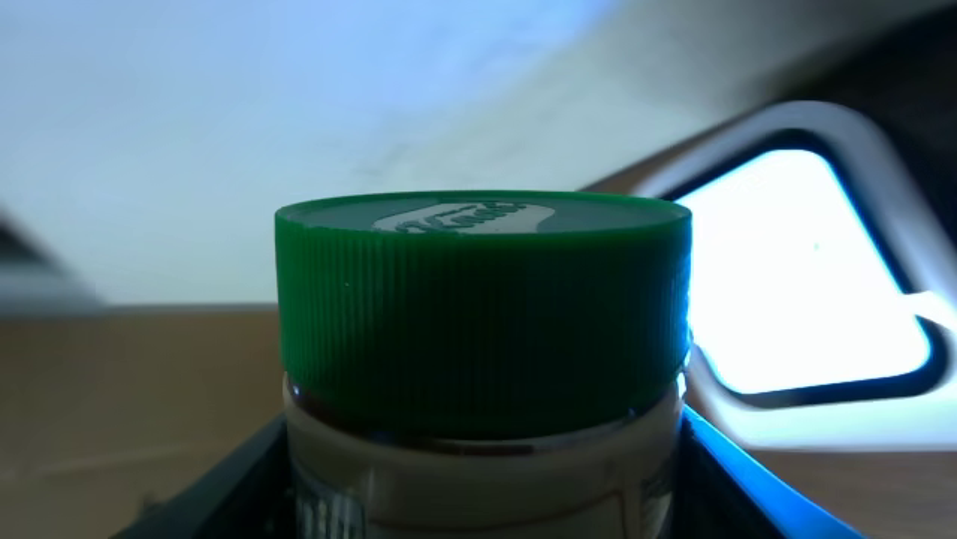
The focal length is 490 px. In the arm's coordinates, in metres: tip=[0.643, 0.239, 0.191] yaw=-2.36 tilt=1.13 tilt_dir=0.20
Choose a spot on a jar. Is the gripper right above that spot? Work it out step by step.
Jar: at (483, 306)
Where the gripper would land: (815, 393)
Error right in the picture ≈ 0.034 m, after correcting for the viewing angle (in raw pixels, the point is left of the landing spot)
Error up in the picture ≈ 0.027 m
Picture right, in the arm's axes = (cos(yaw), sin(yaw)) = (cos(-2.36), sin(-2.36)) = (-0.710, -0.704)
Picture up, in the arm's axes = (-sin(yaw), cos(yaw)) = (0.704, -0.710)
Move = error right · picture right + error up · picture up = 0.034 · (-0.710, -0.704) + 0.027 · (0.704, -0.710) = (-0.005, -0.043) m
New position = tip + move = (0.643, 0.239) + (-0.005, -0.043) = (0.638, 0.196) m
Distance to move = √((-0.005)² + (-0.043)²) = 0.043 m
Lined up (within 0.02 m)? 0.043 ≥ 0.02, so no
